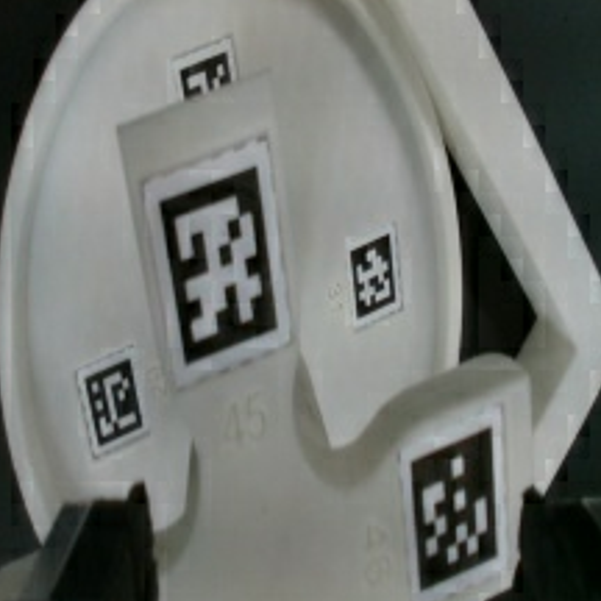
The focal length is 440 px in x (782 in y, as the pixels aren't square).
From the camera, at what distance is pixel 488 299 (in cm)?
23.4

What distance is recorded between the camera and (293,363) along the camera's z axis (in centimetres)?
9.5

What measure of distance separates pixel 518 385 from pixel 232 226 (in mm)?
69

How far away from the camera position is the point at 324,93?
0.659 feet

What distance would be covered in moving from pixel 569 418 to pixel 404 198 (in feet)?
0.338

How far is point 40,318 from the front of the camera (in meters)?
0.192

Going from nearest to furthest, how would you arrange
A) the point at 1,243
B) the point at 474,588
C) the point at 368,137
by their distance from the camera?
the point at 474,588
the point at 1,243
the point at 368,137

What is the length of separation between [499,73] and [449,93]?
2.1cm

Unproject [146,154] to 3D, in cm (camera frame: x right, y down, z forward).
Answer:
(-3.0, -1.6, 8.6)

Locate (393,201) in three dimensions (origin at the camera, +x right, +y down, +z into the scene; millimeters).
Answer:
(46, -27, 214)

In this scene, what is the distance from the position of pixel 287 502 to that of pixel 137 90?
0.132m

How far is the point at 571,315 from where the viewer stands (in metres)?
0.210

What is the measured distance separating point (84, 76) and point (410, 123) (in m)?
0.139

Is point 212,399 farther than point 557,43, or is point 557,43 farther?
point 557,43

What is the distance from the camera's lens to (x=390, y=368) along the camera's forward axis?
228 mm

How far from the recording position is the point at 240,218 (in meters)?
0.090

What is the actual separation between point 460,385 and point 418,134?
0.111 meters

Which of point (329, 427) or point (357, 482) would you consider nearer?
point (357, 482)

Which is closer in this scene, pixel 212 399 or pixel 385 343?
pixel 212 399

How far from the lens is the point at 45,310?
192 millimetres

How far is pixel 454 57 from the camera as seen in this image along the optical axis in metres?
0.182

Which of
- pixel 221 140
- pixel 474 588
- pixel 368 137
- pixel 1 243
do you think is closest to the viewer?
pixel 221 140

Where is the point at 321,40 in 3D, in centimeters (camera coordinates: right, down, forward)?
(0.9, -6.6, 19.7)
